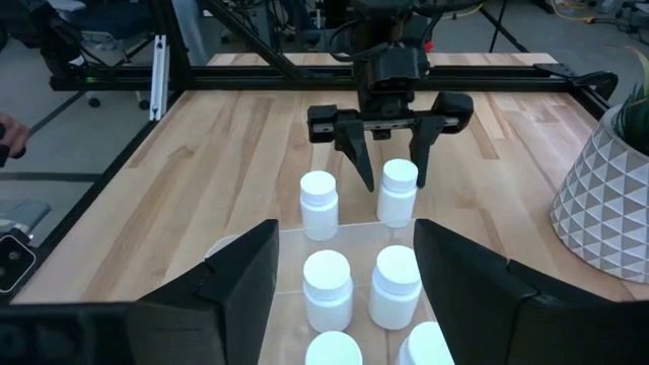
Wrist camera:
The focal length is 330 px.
Trimming the image upward from its lower edge, which of the cap at x=332, y=349 or the small white pill bottle at x=318, y=196 is the first to be trimmed off?
the cap
If the camera may only move in a straight line, which of the cap at x=332, y=349 or the small white pill bottle at x=318, y=196 is the longer trip to bump?
the small white pill bottle
